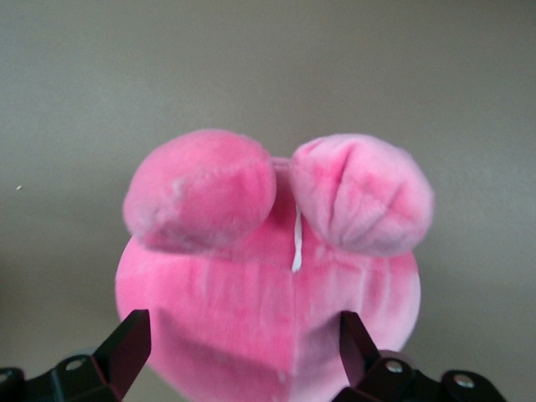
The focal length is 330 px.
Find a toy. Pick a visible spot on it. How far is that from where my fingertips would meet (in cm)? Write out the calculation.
Where the fingertips would meet: pixel (248, 320), depth ≈ 16.4 cm
Toy: pixel (252, 247), depth ≈ 14.2 cm
Ahead = object depth - fingertip depth = 14.2 - 16.4 = -2.2 cm
Right of the fingertips ≈ 0.3 cm
Down from the fingertips ≈ -4.0 cm
Total distance = √(ahead² + right² + down²) = √((-2.2)² + 0.3² + (-4.0)²) = 4.6 cm
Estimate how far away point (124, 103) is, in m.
0.269
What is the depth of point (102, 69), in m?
0.268
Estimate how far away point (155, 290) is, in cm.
15.7
